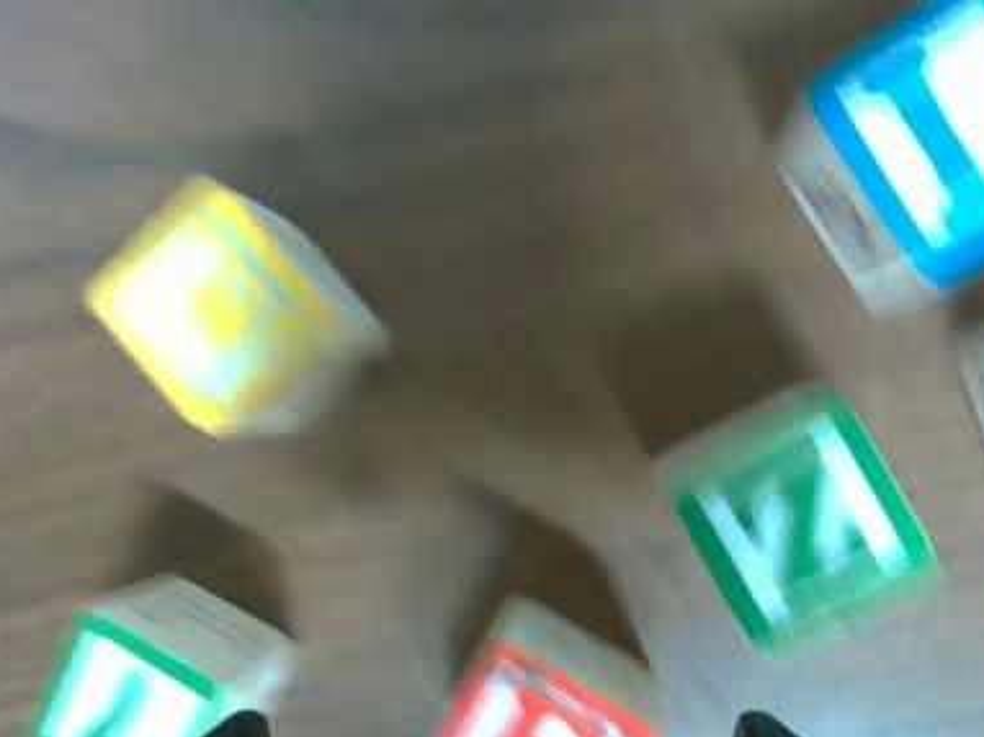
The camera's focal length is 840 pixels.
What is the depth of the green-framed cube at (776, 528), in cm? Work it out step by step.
Physical size ≈ 2.9 cm
Edge pixels: (708, 565), (886, 472)
Size in pixels = √((886 - 708)² + (565 - 472)²) = 201 px
Distance = focal length × physical size / size in pixels = 840 × 2.9 / 201 = 12.1 cm
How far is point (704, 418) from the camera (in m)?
0.153
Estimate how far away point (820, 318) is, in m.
0.149
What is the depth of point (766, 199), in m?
0.149
